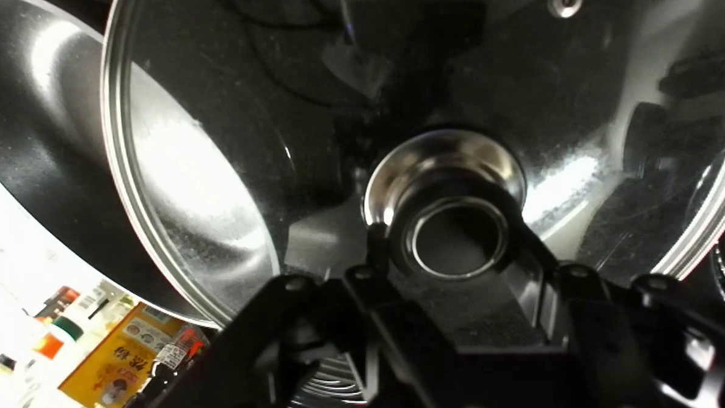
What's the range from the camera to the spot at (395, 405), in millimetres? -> The camera is 82mm from the spot at (395, 405).
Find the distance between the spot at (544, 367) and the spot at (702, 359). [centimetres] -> They're about 4.3cm apart.
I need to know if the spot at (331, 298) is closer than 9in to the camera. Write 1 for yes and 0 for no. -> 1
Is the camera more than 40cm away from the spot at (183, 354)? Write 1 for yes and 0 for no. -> 1
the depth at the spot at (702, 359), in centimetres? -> 10.3cm or so.
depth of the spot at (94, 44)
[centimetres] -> About 28.6cm.
